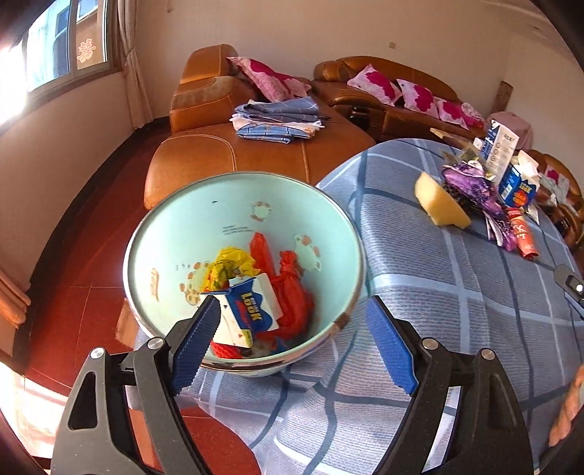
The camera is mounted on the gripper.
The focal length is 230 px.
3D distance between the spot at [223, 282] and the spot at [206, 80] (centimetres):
115.7
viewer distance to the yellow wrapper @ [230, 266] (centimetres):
29.6
